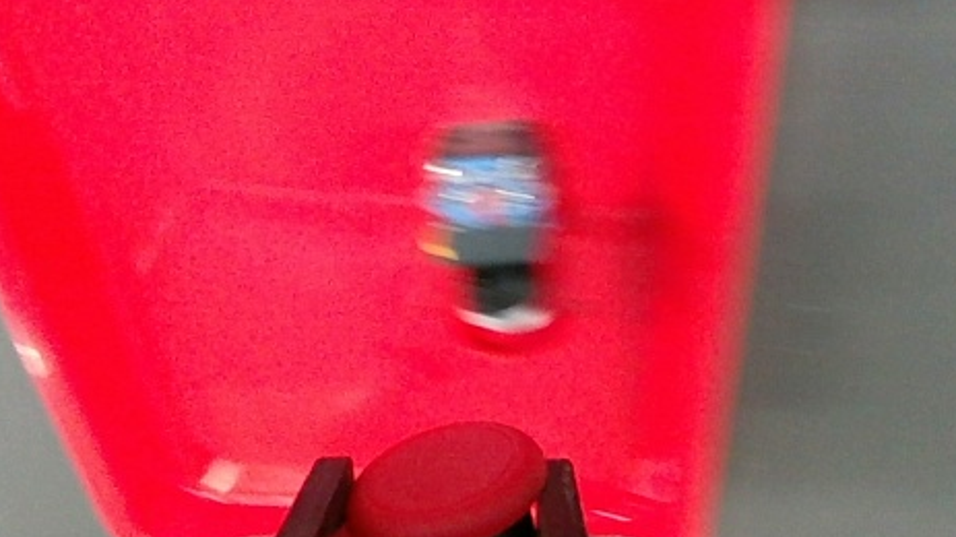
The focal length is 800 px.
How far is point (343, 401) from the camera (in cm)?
34.8
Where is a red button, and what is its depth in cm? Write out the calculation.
Location: (444, 488)
Opposite edges: (349, 513), (547, 464)
Span in the image = √((547 - 349)² + (513 - 464)²) = 204 px
Real span ≈ 3.7 cm
Distance from the camera = focal length · real span / span in the image = 800 · 3.7 / 204 = 14.5 cm
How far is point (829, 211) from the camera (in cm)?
27.9
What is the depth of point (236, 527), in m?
0.38
